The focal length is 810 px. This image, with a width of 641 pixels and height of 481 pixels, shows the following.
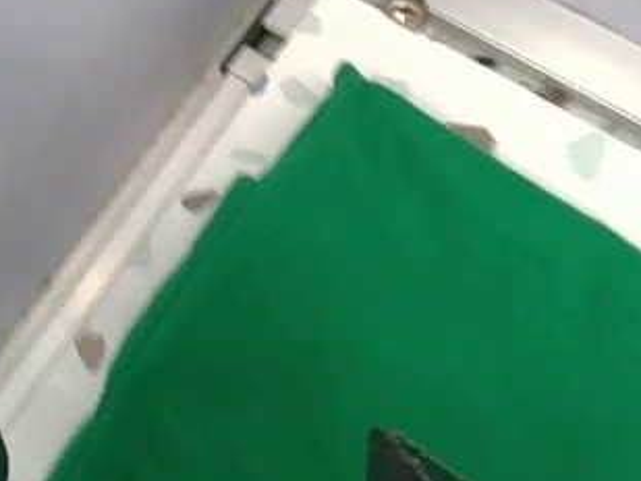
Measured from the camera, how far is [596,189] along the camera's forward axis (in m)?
0.216

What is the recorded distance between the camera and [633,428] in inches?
7.79

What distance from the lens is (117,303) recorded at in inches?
8.60

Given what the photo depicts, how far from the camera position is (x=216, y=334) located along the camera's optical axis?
21.2cm

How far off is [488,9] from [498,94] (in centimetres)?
2.6

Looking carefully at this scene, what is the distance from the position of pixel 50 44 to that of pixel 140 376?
0.087m

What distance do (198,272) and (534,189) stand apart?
90 mm

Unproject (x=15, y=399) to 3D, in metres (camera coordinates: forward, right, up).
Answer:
(0.213, -0.084, -0.044)

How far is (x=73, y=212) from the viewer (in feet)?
0.721

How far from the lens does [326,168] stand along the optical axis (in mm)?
222

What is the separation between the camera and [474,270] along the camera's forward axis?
0.695ft

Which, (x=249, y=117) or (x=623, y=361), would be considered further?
(x=249, y=117)

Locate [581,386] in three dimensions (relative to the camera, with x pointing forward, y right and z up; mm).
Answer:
(202, 63, -36)

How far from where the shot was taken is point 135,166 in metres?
0.236

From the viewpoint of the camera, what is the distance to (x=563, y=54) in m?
0.228

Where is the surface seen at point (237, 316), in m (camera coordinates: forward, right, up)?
(0.212, -0.022, -0.020)

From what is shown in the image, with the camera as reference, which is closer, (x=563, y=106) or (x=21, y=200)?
(x=21, y=200)

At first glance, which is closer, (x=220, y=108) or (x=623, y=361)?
(x=623, y=361)

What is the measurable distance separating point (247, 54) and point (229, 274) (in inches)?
2.64

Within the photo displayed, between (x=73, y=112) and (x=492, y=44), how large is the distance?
0.115 meters

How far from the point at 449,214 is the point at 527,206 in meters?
0.020
